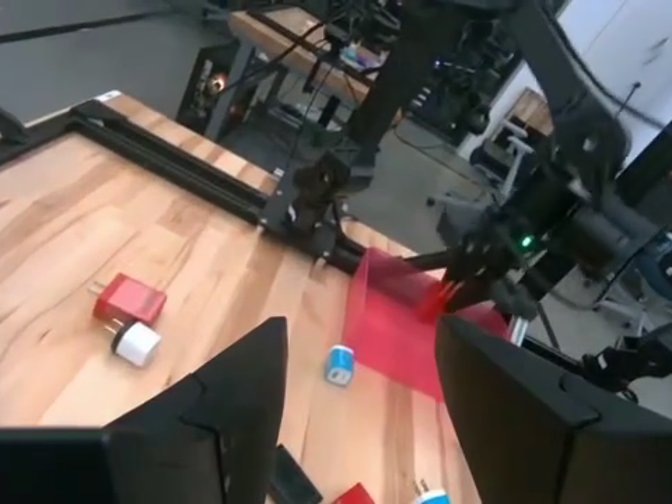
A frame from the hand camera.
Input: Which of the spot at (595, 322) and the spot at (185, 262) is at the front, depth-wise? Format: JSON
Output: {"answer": "spot at (185, 262)"}
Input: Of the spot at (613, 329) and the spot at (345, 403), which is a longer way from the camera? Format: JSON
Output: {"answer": "spot at (613, 329)"}
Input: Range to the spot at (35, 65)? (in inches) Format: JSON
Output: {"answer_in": 100.5}
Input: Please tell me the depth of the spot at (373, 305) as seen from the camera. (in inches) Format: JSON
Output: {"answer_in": 27.4}
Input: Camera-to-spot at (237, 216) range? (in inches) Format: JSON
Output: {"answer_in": 28.0}
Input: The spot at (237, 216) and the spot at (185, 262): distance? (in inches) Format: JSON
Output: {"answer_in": 6.2}
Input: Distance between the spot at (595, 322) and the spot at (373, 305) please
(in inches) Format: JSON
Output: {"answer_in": 143.5}
